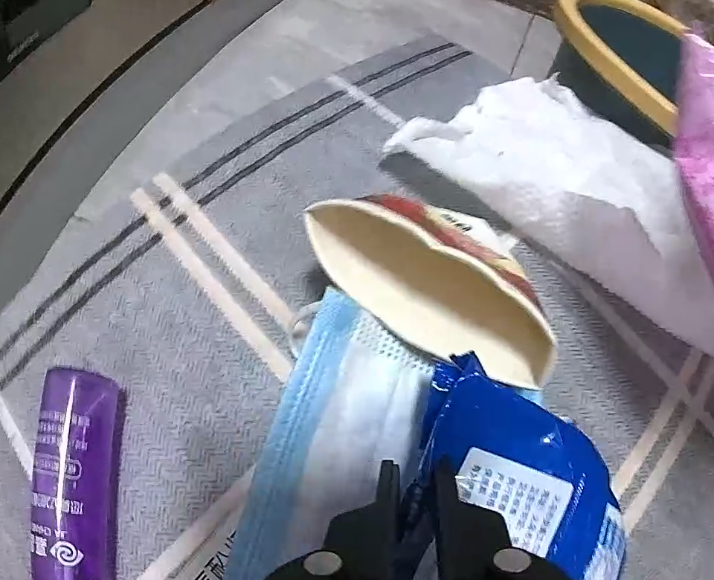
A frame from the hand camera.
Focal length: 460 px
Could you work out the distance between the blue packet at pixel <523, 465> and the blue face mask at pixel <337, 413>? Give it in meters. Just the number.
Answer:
0.060
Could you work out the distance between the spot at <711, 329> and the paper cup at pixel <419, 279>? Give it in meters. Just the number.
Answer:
0.165
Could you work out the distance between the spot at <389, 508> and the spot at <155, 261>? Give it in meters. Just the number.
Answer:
0.159
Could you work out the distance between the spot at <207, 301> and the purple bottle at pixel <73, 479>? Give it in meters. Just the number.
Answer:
0.093
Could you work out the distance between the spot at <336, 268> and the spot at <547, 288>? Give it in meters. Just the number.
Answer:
0.104
